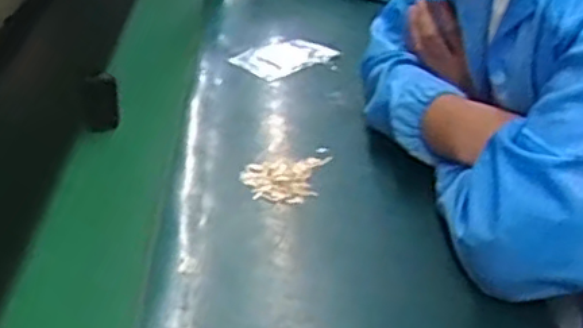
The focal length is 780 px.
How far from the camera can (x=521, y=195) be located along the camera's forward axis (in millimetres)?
638

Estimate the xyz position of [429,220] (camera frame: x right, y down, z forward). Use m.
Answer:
(0.149, 0.061, 0.845)

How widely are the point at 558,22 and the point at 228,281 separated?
36.0 cm

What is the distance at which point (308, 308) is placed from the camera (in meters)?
0.69

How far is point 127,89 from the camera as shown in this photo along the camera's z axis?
61.83 inches

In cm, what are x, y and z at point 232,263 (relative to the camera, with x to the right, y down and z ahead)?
(-5.6, 9.5, 74.0)

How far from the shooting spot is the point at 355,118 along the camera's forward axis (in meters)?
1.01

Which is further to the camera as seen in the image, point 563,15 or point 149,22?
point 149,22

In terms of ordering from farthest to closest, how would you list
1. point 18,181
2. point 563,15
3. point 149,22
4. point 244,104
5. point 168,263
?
point 149,22 → point 244,104 → point 18,181 → point 168,263 → point 563,15

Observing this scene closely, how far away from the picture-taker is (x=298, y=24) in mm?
1427

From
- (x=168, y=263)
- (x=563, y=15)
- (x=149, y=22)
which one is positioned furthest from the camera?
(x=149, y=22)

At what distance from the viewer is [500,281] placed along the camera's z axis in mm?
681

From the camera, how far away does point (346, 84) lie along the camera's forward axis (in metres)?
1.11

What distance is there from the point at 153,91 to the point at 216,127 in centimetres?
63.8

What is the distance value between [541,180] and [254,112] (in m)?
0.49

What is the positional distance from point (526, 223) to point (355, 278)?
18.0 centimetres

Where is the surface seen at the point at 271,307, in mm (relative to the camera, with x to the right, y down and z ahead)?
(-17, 127, 692)

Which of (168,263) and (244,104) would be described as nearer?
(168,263)

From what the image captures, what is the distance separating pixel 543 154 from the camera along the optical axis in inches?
24.70

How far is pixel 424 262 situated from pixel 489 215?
0.14 metres

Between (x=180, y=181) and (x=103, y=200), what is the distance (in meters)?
0.09

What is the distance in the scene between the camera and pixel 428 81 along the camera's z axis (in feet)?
2.88

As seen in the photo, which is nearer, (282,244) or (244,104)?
(282,244)
